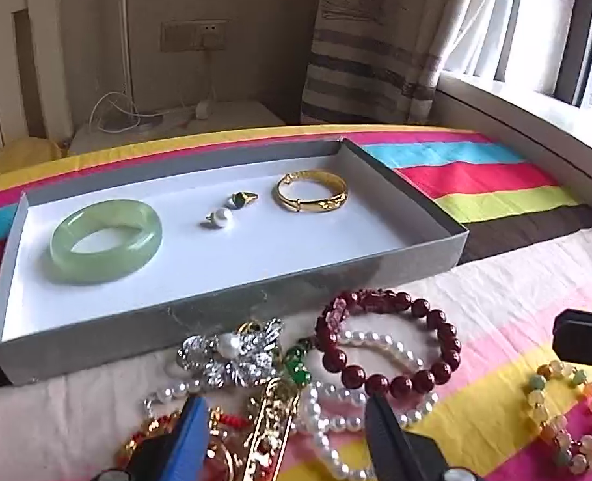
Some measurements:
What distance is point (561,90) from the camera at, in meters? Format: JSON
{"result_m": 0.80}
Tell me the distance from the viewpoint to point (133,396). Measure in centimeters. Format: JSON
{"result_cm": 17}
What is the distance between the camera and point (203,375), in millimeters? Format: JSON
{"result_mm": 174}
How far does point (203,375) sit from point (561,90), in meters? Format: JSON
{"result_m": 1.05}
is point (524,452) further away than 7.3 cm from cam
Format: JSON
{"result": true}
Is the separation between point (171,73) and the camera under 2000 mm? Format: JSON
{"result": true}
